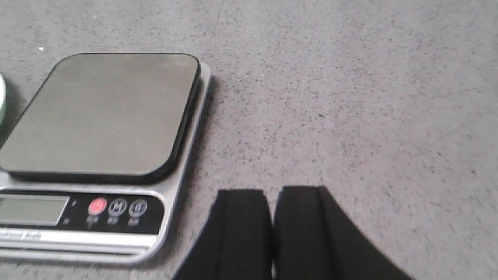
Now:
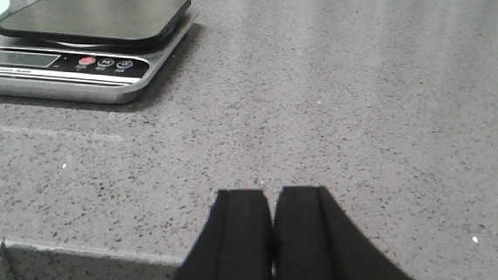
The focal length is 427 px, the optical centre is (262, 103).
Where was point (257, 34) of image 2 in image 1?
[279, 87]
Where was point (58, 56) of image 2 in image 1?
[67, 201]
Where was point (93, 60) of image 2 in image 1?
[104, 204]
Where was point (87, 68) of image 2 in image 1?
[98, 221]
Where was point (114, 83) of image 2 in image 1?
[129, 249]
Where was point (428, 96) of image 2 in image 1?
[481, 201]
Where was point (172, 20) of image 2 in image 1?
[183, 117]
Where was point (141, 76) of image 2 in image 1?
[157, 232]
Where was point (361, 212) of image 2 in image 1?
out of view
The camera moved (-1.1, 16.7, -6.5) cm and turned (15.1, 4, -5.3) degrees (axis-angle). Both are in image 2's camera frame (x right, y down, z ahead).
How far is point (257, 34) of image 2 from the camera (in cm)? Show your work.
In image 1: (279, 87)
Lens distortion: small
Without the rotation = (279, 87) rotated by (-15.1, -4, 5.3) degrees = (245, 201)
Parallax in y = 201 - 34 = 167 px
Pixels from centre = 201 - 103 = 98 px
Depth = (focal length × move down - pixels from centre × move ahead) / parallax = (427 × 16.7 - 98 × (-6.5)) / 167 = (7130.9 - (-637)) / 167 = 7767.9 / 167 = 46.5 cm
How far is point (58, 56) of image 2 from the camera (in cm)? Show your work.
In image 1: (67, 201)
Lens distortion: small
Without the rotation = (67, 201) rotated by (-15.1, -4, 5.3) degrees = (-8, 313)
Parallax in y = 313 - 56 = 257 px
Pixels from centre = 313 - 103 = 210 px
Depth = (focal length × move down - pixels from centre × move ahead) / parallax = (427 × 16.7 - 210 × (-6.5)) / 257 = (7130.9 - (-1365)) / 257 = 8495.9 / 257 = 33.1 cm
